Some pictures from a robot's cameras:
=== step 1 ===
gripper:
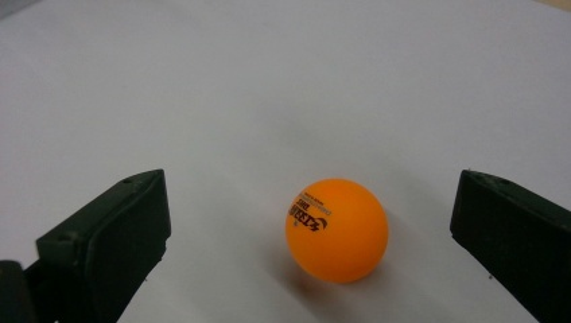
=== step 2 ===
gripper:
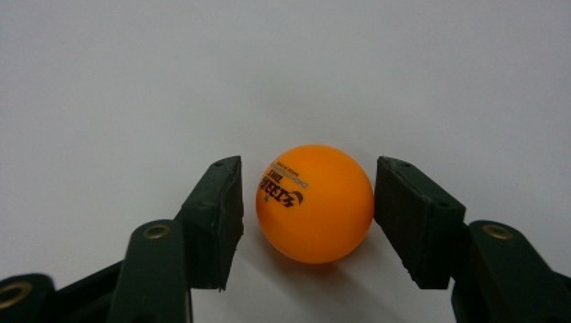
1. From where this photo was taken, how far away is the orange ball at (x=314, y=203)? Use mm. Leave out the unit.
79
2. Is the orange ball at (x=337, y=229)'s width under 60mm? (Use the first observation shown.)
Yep.
